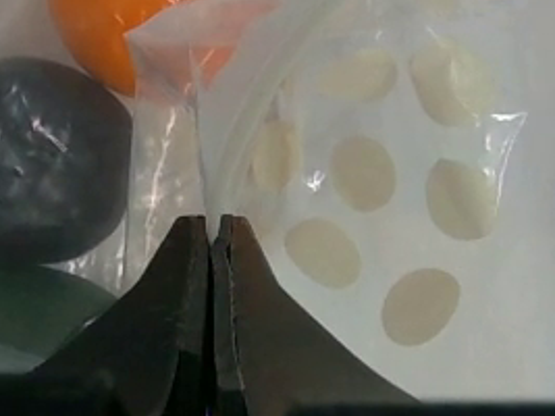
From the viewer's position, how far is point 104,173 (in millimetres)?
250

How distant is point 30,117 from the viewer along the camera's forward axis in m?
0.240

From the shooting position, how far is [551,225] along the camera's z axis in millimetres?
400

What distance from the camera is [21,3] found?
0.283 m

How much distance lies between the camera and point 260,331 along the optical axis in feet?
0.306

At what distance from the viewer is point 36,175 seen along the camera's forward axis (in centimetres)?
24.0

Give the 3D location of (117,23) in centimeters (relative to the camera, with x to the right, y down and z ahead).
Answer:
(-4.8, -5.5, 23.5)

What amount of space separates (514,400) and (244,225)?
10.4 centimetres

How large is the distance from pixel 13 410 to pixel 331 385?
0.013 meters

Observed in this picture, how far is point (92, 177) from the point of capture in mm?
247

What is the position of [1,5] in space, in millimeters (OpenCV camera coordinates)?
(-99, -73, 279)

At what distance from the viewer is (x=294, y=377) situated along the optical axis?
80 millimetres

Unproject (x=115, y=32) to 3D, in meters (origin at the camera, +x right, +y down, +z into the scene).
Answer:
(-0.049, -0.053, 0.237)

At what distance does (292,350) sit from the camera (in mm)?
88
